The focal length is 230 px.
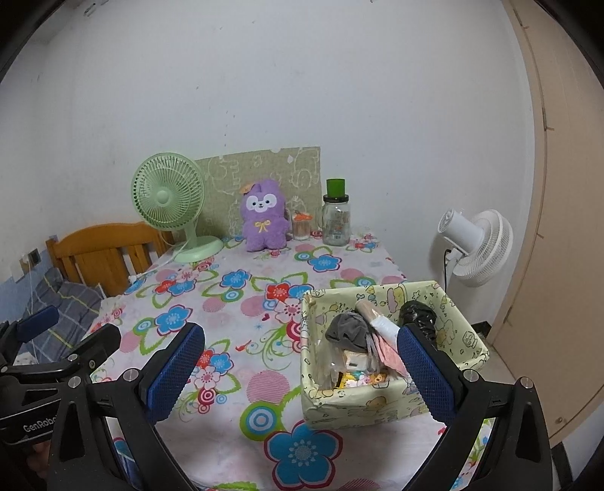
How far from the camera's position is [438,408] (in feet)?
0.200

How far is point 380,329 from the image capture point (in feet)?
0.832

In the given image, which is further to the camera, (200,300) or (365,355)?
(200,300)

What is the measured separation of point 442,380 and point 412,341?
0.029 m

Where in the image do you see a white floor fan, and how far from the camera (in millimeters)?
[478,242], 608 millimeters

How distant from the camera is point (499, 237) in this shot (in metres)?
0.513

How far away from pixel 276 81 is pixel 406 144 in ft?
1.561

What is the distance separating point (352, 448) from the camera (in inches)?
7.44

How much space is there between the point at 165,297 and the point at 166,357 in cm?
48.2

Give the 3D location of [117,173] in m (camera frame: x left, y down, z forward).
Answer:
(0.723, -0.337, 0.665)

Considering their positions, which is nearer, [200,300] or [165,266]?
[200,300]

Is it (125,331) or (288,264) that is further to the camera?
(288,264)

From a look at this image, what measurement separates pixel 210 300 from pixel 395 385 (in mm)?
404

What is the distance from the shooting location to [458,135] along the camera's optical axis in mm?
630

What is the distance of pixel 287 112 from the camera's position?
62.5 centimetres

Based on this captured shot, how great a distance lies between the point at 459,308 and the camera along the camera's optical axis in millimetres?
991

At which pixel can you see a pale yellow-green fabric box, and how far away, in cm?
(381, 404), 16.9 cm

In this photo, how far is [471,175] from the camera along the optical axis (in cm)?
69.6

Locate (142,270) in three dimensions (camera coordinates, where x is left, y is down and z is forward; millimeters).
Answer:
(661, 49, 817)

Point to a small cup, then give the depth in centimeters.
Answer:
(301, 225), 70.4 centimeters
